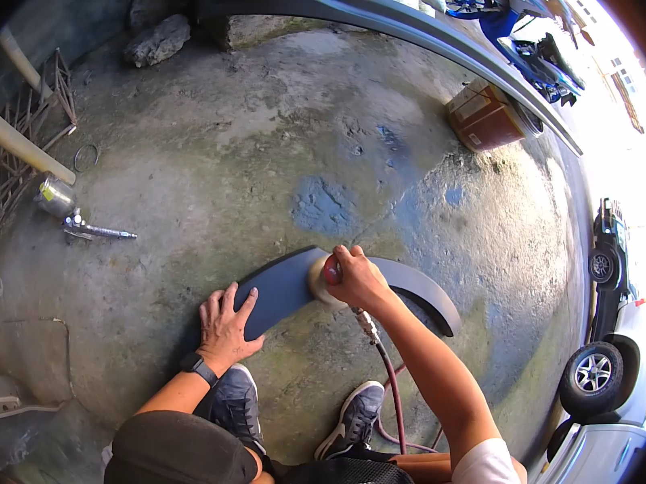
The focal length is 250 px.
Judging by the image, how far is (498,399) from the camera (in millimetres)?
784

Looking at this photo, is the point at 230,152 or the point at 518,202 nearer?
the point at 230,152

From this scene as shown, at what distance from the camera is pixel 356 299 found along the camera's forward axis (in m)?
0.410

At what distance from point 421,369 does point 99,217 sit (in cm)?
71.5

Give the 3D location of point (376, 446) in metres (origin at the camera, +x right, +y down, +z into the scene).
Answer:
(0.176, 0.622, 0.565)

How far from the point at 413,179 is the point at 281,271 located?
46.6 cm

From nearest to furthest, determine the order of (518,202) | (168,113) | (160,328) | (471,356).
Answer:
(160,328) < (168,113) < (471,356) < (518,202)

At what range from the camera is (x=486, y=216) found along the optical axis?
81.5 cm

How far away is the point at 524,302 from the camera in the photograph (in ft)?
2.904

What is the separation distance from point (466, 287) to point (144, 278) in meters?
0.920

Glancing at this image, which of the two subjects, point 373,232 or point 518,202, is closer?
point 373,232

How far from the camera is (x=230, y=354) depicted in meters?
0.389

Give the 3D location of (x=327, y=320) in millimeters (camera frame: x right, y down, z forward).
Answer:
(11, 181, 559)

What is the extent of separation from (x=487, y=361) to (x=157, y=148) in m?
1.298

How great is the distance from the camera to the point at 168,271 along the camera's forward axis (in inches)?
18.04

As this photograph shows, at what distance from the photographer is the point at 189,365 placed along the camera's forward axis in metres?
0.335

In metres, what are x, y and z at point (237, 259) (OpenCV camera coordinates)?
(-0.182, 0.036, 0.513)

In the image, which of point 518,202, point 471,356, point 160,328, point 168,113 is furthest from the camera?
point 518,202

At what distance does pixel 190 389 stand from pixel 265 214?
387 millimetres

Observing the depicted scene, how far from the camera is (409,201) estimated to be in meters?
0.683

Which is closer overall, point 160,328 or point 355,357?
point 160,328

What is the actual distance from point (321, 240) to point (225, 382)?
1.270ft

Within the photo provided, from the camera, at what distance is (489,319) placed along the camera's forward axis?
766mm
